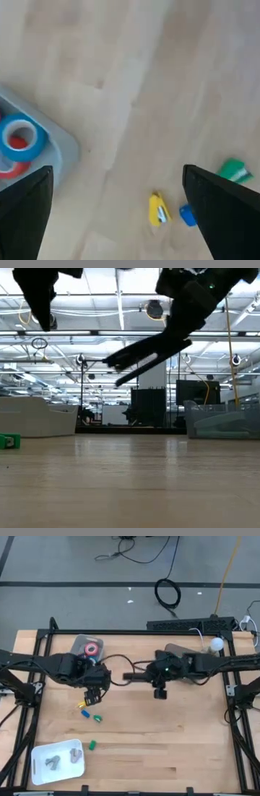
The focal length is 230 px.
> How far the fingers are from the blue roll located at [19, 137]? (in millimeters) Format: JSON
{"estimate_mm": 253}
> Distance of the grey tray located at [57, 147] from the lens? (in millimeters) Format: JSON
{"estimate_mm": 242}
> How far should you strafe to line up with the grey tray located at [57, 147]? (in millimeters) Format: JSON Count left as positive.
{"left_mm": 49}
